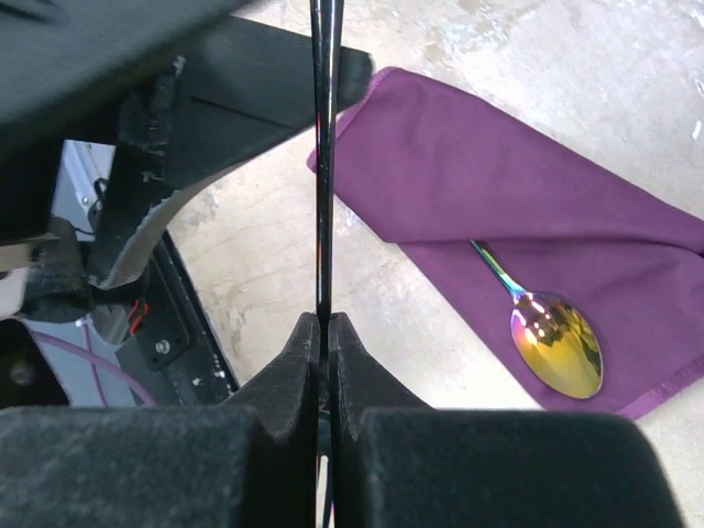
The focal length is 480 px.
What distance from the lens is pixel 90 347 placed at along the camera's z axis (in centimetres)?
52.7

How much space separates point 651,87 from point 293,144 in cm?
24.7

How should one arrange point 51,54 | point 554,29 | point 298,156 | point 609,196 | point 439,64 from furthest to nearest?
point 298,156, point 439,64, point 554,29, point 609,196, point 51,54

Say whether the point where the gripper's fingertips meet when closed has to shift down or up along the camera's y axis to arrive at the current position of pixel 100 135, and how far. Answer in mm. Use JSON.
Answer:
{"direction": "up", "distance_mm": 60}

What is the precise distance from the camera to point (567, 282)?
28.7 cm

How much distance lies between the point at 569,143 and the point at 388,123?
0.373 ft

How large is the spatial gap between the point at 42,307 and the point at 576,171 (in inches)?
15.37

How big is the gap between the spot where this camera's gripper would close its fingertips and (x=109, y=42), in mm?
99

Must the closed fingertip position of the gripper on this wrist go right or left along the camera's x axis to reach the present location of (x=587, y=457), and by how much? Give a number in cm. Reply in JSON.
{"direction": "right", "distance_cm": 2.4}

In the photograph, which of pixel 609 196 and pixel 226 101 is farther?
pixel 609 196

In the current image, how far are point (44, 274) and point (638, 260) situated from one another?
0.400 m

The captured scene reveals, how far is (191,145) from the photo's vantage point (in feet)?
0.495

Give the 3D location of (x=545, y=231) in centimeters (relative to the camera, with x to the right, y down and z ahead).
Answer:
(10.8, -1.8, 27.2)

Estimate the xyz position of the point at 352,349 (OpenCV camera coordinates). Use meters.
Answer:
(0.000, 0.020, 0.110)

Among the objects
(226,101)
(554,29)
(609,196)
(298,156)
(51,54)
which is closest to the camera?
(51,54)

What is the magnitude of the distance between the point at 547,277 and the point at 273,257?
0.217 m

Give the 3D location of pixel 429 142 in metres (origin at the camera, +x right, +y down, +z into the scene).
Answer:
(0.051, -0.080, 0.319)

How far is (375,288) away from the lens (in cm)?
35.9

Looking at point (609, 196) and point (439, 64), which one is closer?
point (609, 196)

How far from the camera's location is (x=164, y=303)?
45.9 centimetres

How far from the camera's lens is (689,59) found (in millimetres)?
266

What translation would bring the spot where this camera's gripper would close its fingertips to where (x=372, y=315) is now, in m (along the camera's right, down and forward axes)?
(0.023, 0.021, 0.212)

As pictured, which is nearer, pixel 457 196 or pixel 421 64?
pixel 457 196

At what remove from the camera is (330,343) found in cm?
11.3

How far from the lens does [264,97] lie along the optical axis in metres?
0.144

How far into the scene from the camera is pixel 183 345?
44.8 centimetres

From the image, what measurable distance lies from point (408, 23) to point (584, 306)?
0.226 metres
